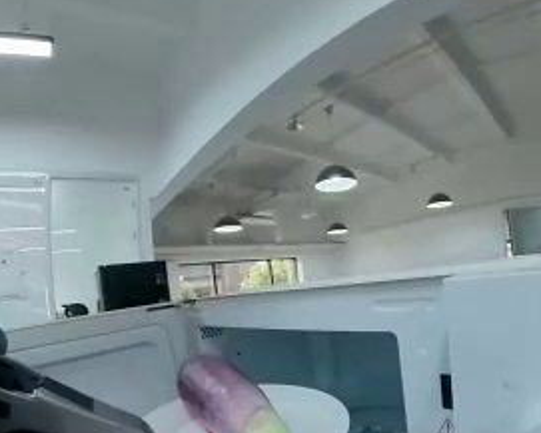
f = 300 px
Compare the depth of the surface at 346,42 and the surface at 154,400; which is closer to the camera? the surface at 154,400
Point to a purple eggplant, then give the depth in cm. 230,404, 16 cm
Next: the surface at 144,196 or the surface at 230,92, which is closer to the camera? the surface at 230,92
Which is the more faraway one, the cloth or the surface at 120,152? not in view
